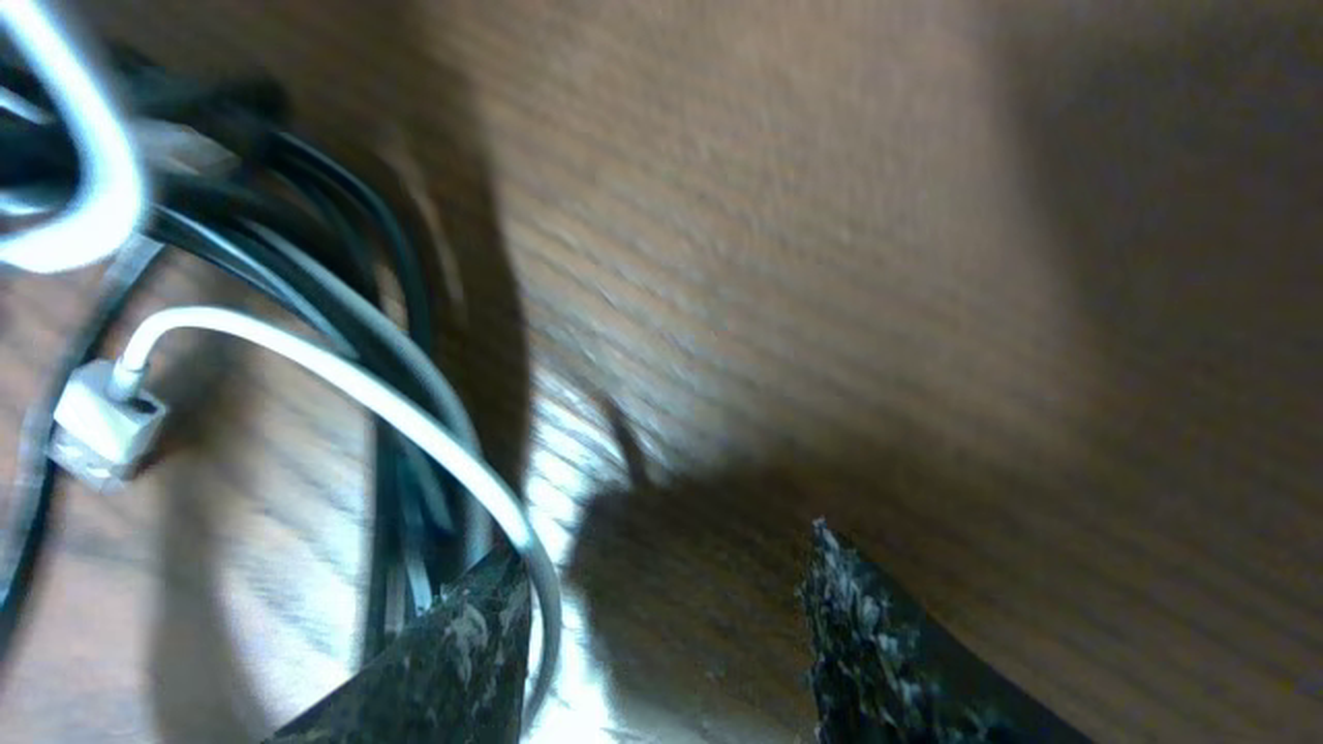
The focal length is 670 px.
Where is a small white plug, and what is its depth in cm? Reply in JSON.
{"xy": [108, 426], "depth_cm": 12.3}
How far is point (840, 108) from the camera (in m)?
0.103
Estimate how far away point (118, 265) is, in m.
0.129
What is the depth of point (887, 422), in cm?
9.9
